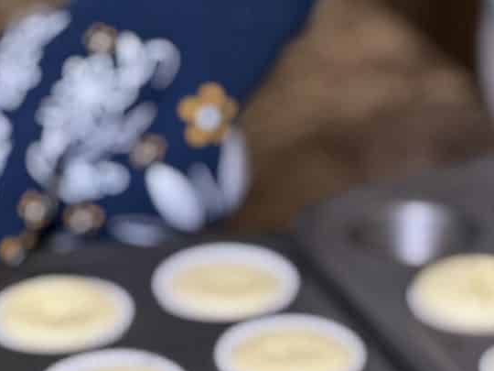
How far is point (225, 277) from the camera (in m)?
1.084
